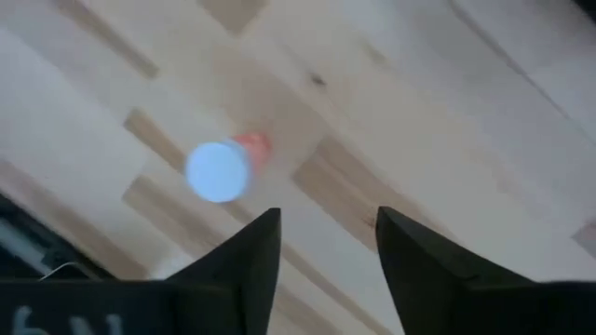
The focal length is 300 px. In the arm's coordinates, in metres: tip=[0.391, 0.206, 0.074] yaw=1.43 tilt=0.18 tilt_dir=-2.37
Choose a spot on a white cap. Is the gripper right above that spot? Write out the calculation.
White cap: at (219, 169)
Where the gripper would land: (336, 165)
Gap right in the image ≈ -0.046 m
Gap up in the image ≈ 0.014 m
Image right, in the arm's axes = (cos(yaw), sin(yaw)) = (cos(1.43), sin(1.43)) = (0.140, 0.990)
Image up, in the arm's axes = (-sin(yaw), cos(yaw)) = (-0.990, 0.140)
Move = gap right × image right + gap up × image up = -0.046 × (0.140, 0.990) + 0.014 × (-0.990, 0.140) = (-0.020, -0.044) m
Goal = tip + move = (0.391, 0.206) + (-0.020, -0.044) = (0.371, 0.162) m
Distance to move = √((-0.020)² + (-0.044)²) = 0.048 m
Lined up (within 0.02 m)? 0.048 ≥ 0.02, so no
